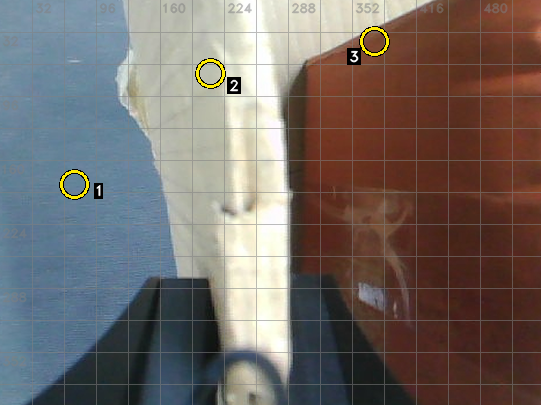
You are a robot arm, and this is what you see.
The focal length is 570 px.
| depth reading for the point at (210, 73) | 0.088 metres. |
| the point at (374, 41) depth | 0.167 metres. |
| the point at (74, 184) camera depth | 0.513 metres. |
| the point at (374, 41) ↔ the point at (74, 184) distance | 0.404 metres. |
